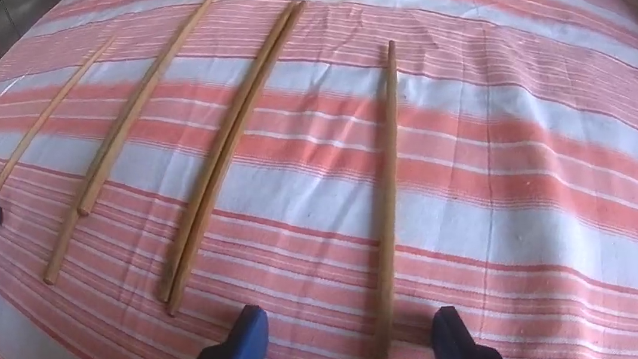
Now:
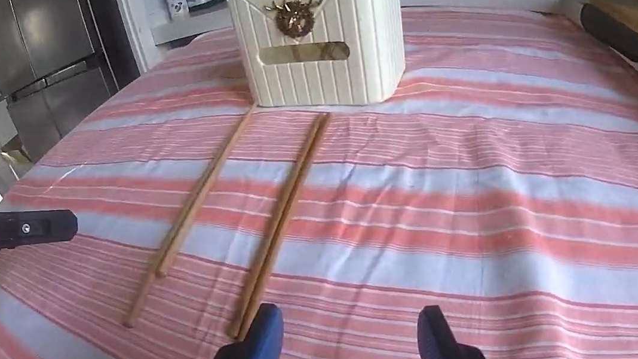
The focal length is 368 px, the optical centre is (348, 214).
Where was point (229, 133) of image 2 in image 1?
[182, 25]
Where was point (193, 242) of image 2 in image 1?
[124, 166]
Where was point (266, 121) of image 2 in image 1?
[227, 10]
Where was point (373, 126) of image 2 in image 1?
[357, 19]
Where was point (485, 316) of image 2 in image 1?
[492, 291]
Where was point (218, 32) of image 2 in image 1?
out of view
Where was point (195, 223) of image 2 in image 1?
[128, 140]
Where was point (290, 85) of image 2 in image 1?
out of view
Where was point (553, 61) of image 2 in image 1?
out of view
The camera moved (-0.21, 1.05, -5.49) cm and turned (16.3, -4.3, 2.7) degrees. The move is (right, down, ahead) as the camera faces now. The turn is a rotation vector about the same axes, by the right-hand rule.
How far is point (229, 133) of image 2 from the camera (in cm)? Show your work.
In image 1: (182, 25)
Lens distortion: too large to triangulate
Depth by eye ~ 34.0 cm
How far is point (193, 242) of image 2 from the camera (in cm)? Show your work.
In image 1: (124, 166)
Lens distortion: too large to triangulate
Depth by eye ~ 23.0 cm
